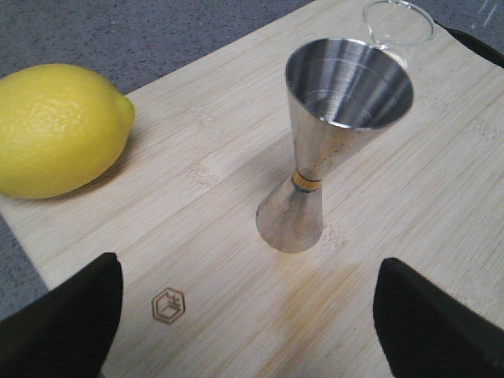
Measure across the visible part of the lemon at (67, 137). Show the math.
Physical size: about 6.6 cm
Edge pixels: (67, 64), (67, 191)
Size in pixels = 191 - 64 = 127 px
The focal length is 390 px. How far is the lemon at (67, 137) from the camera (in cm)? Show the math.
Depth = focal length * physical size / size in pixels = 390 * 6.6 / 127 = 20.3 cm
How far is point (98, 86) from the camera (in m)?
0.203
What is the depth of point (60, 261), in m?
0.210
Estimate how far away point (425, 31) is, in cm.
35.6
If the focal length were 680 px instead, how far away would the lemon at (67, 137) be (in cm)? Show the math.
Depth = focal length * physical size / size in pixels = 680 * 6.6 / 127 = 35.3 cm
